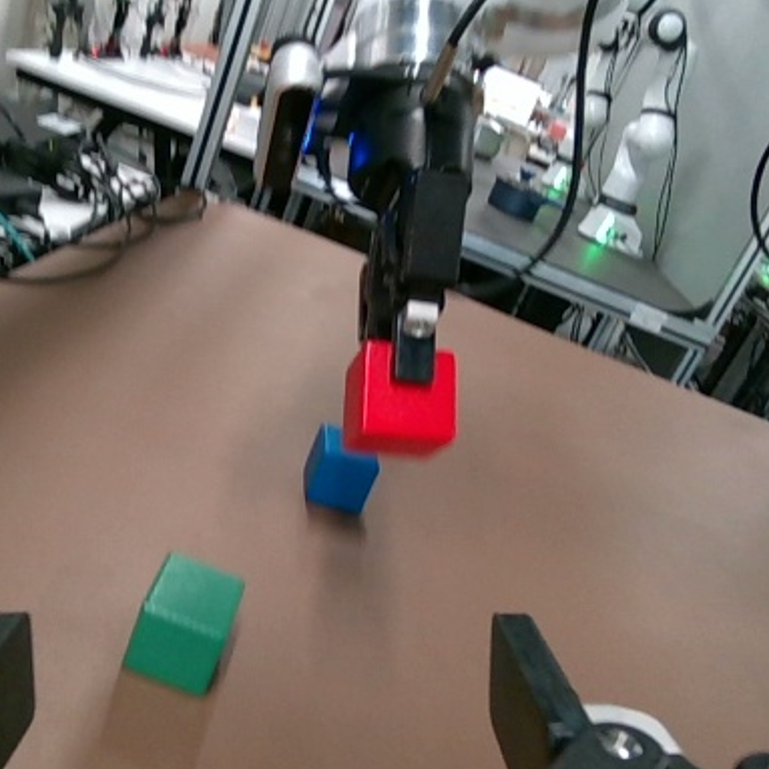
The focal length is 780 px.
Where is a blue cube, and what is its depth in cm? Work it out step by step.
Location: (340, 476)
Edges: (307, 458), (372, 484)
Apparent span = sqrt((372 - 307)^2 + (484 - 458)^2) = 70 px
Actual span: about 5.7 cm
Depth = focal length * actual span / apparent span = 780 * 5.7 / 70 = 63.5 cm
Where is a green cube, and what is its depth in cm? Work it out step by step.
Location: (179, 637)
Edges: (141, 607), (227, 640)
Apparent span = sqrt((227 - 141)^2 + (640 - 607)^2) = 92 px
Actual span: about 4.9 cm
Depth = focal length * actual span / apparent span = 780 * 4.9 / 92 = 41.5 cm
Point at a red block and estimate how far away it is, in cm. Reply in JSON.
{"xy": [390, 416], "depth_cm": 46.4}
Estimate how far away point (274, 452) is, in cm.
68.9
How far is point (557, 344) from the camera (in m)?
1.304
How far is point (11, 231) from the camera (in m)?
0.878
